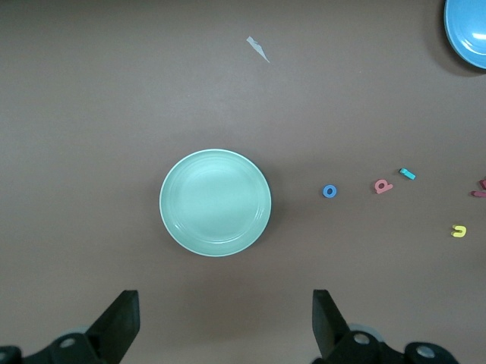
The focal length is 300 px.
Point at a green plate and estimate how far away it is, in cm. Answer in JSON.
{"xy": [215, 193], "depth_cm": 54.0}
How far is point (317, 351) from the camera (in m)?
0.619
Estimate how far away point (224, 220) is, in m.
0.549
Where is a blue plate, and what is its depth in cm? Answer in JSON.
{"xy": [465, 15], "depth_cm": 49.8}
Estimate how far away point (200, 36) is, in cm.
49.4
